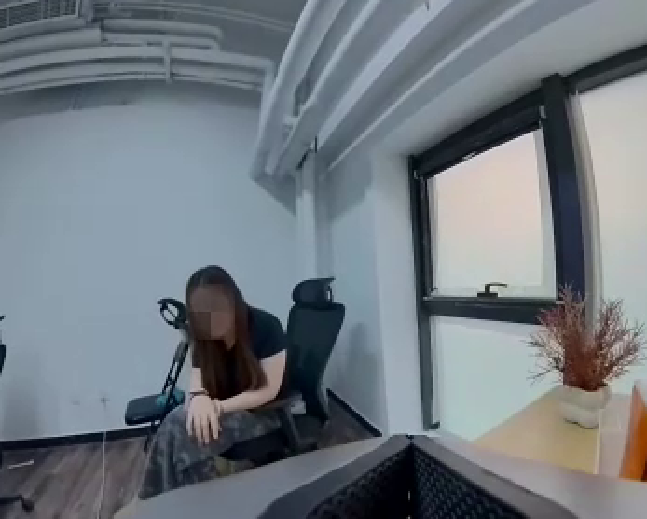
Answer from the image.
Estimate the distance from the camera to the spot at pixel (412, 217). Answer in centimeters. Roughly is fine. 159
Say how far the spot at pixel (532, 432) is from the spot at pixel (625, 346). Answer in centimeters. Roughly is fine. 26
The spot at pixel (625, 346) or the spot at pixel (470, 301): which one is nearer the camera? spot at pixel (625, 346)
